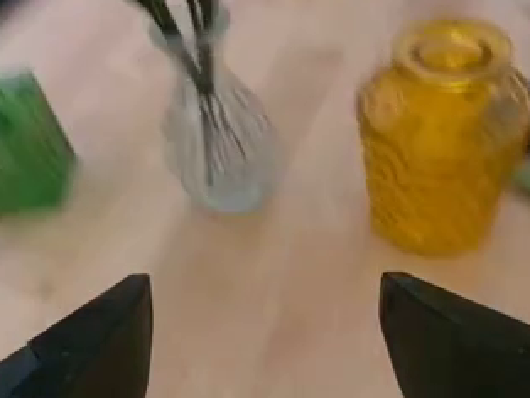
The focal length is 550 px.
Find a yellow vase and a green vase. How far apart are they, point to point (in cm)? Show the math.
Yellow vase: pixel (446, 103), depth ≈ 21.2 cm
Green vase: pixel (2, 145), depth ≈ 30.3 cm
Gap across the image ≈ 20.8 cm
Depth gap = 30.3 − 21.2 = 9.1 cm
Distance = √(gap across the image² + depth gap²) = √(20.8² + 9.1²) = 22.7 cm
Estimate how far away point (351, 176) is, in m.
0.315
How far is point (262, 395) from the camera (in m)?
0.240
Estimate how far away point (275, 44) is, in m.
0.417
